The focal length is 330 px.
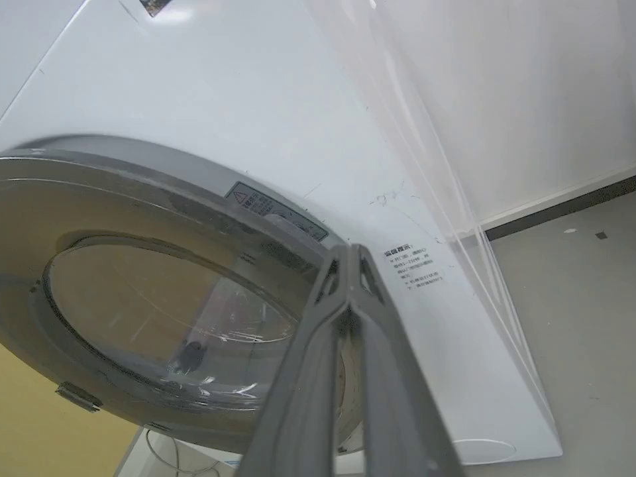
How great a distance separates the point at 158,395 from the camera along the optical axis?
1.562ft

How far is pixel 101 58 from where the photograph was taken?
0.19 meters

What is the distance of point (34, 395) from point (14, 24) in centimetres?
107.7

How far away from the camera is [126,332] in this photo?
441 mm

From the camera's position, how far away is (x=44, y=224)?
259 mm

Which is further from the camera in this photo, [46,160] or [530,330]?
[530,330]

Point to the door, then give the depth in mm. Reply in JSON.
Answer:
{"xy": [2, 218], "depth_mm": 257}

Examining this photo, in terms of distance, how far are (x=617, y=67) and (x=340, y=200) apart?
0.68 m

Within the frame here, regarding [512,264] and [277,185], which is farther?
[512,264]

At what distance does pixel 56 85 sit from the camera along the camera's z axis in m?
0.21

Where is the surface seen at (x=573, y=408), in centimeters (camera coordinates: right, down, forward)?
(41.0, 27.4, 48.1)

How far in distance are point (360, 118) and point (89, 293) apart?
371mm

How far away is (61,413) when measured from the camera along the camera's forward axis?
3.091 ft

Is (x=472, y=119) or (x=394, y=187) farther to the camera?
(x=472, y=119)

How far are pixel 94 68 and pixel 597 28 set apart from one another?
73.5cm

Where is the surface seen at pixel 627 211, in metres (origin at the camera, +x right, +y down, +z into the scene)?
(0.682, -0.059, 0.648)

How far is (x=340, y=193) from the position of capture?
214 mm

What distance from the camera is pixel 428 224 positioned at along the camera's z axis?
0.22m
